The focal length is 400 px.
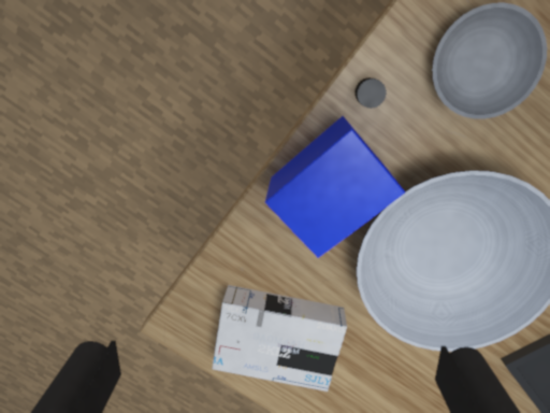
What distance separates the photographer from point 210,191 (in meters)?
1.127

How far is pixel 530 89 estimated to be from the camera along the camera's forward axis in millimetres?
296

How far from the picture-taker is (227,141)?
3.515ft

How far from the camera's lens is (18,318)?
1336mm

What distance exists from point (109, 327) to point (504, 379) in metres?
1.227

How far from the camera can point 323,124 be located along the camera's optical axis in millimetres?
333

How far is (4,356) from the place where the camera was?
1400 millimetres

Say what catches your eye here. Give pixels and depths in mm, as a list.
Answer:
- bowl [459,261]: 366 mm
- cap [370,93]: 304 mm
- block [331,188]: 284 mm
- box [278,338]: 376 mm

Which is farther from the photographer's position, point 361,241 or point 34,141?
point 34,141

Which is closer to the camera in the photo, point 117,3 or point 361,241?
point 361,241

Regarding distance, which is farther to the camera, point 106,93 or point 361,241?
point 106,93

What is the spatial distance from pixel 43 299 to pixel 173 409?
59.7cm

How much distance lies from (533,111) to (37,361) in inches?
64.15

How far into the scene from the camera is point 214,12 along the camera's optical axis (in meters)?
0.960

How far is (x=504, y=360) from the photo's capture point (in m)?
0.400

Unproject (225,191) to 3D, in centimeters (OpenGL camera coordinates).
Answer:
(-14.2, 4.1, -112.4)

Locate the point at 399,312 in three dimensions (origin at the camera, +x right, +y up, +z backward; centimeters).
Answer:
(11.4, -9.7, -36.4)

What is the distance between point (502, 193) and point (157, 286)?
111.6cm
